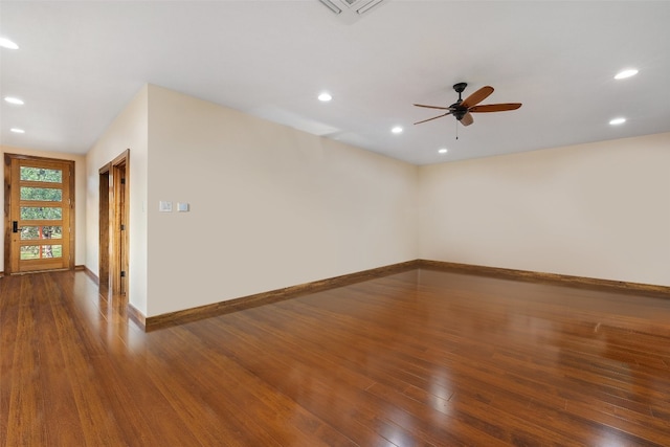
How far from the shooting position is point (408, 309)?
3848 millimetres

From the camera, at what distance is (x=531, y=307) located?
13.0 feet

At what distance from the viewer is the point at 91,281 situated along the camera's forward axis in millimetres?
5414

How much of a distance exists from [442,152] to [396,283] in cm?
308

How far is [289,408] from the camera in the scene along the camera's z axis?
1.84 metres

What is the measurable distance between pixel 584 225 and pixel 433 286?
3287 mm

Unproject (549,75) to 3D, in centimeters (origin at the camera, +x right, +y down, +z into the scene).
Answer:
(221, -153, 296)

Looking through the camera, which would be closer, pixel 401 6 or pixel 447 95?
pixel 401 6

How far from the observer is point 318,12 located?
6.80 feet

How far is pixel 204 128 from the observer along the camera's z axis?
3.64m

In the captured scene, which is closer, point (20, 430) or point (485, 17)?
point (20, 430)

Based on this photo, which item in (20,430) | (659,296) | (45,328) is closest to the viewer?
(20,430)

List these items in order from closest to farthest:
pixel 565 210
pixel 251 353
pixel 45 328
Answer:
pixel 251 353 < pixel 45 328 < pixel 565 210

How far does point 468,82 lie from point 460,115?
345mm

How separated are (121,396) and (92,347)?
1106 millimetres

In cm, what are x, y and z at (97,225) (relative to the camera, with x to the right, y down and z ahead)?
(-445, 4, 536)

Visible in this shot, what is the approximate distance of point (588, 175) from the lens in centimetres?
554

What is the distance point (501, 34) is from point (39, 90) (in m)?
4.88

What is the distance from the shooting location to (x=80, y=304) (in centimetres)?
397

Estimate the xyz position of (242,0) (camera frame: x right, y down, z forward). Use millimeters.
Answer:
(-638, -1535, 1969)

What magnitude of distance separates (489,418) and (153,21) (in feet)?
11.8

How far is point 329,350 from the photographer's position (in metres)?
2.66

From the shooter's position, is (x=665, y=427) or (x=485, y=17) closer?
(x=665, y=427)
